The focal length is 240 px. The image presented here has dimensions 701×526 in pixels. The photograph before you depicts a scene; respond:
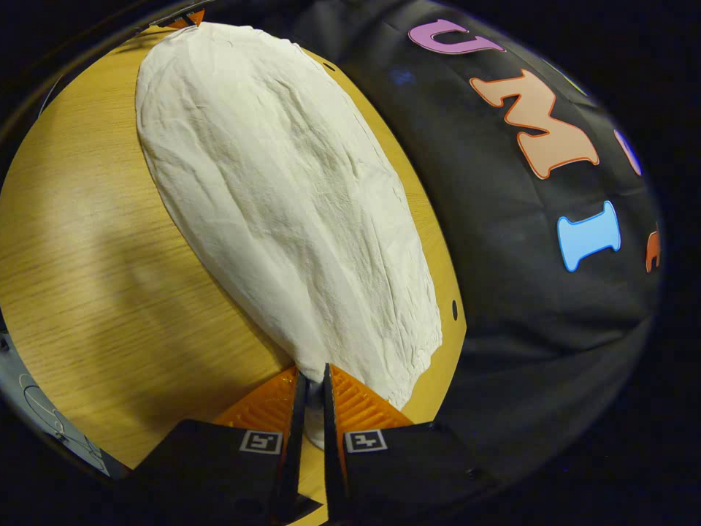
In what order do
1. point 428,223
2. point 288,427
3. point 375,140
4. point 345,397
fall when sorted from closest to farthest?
point 288,427 → point 345,397 → point 375,140 → point 428,223

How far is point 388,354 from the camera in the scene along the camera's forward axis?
217mm

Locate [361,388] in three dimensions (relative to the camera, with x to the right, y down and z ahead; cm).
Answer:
(0.8, 7.6, 10.9)

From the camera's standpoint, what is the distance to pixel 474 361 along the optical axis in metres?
0.71

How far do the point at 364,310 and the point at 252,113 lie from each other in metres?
0.22

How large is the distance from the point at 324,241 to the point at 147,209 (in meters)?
0.12

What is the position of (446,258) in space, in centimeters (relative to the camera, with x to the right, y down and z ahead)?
(26.7, -1.4, 60.9)

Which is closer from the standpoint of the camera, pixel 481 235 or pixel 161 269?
pixel 161 269

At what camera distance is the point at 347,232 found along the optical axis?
19.6 cm

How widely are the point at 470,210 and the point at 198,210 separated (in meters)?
0.66

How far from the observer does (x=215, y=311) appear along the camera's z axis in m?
0.10

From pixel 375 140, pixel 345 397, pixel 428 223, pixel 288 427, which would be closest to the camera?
pixel 288 427

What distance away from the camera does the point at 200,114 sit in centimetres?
10.1

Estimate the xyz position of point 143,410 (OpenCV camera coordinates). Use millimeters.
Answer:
(-89, 77, 51)

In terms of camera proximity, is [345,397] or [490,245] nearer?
[345,397]

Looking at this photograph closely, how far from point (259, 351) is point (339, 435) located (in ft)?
0.23

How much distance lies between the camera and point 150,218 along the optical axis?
8.1 cm

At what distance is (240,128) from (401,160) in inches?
20.12

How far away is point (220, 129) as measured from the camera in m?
0.11

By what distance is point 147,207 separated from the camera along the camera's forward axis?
0.262ft

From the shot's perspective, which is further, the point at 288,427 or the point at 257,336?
the point at 257,336

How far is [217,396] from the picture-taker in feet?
0.27

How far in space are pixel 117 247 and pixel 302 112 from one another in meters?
0.20
